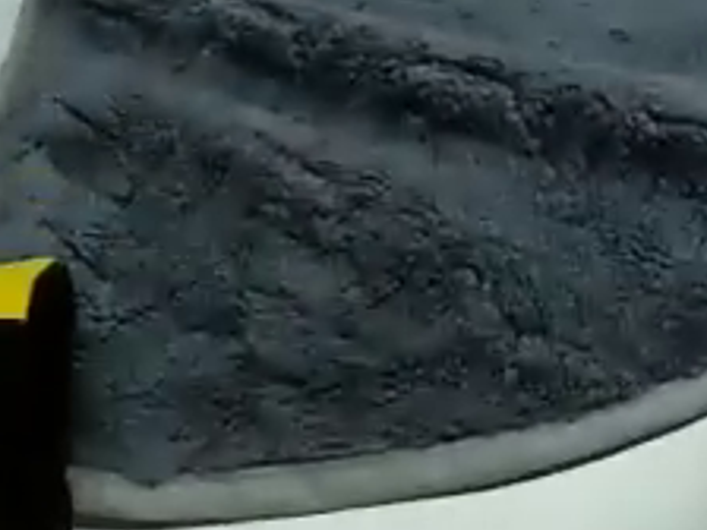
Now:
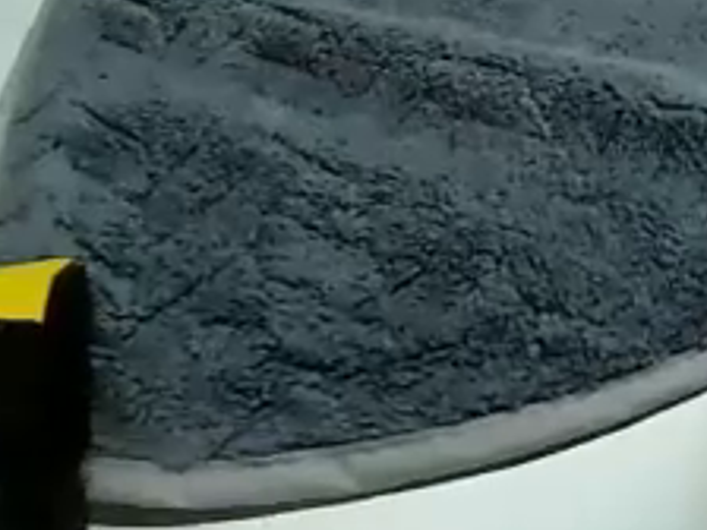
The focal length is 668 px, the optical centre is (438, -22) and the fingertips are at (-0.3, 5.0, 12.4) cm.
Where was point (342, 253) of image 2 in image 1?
[323, 264]
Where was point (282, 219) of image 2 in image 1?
[262, 225]
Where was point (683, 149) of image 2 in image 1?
[677, 169]
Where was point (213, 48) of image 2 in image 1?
[191, 54]
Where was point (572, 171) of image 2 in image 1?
[560, 190]
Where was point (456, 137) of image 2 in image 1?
[440, 150]
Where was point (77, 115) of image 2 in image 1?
[59, 115]
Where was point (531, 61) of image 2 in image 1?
[519, 67]
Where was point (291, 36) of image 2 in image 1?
[272, 42]
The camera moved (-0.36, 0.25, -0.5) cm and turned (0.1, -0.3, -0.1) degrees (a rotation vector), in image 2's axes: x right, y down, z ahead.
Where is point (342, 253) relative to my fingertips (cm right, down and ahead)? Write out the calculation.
Same point in image 1: (323, 264)
Lens distortion: too large to triangulate
Depth by eye ≈ 12.5 cm
Right of the camera ≈ -1.9 cm
Down from the camera ≈ 5.5 cm
From the fingertips = (right, down, depth) − fingertips = (-1.9, 5.5, 12.5) − (-0.3, 5.0, 12.4) = (-1.6, 0.5, 0.1) cm
If I closed now, would that point be between the fingertips? yes
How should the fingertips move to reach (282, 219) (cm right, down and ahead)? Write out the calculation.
Same point in image 1: (262, 225)
Lens distortion: too large to triangulate
Depth by eye ≈ 13.2 cm
Right of the camera ≈ -3.3 cm
Down from the camera ≈ 5.1 cm
From the fingertips = (right, down, depth) − fingertips = (-3.3, 5.1, 13.2) − (-0.3, 5.0, 12.4) = (-3.0, 0.1, 0.8) cm
If I closed now, would that point be between the fingertips? maybe
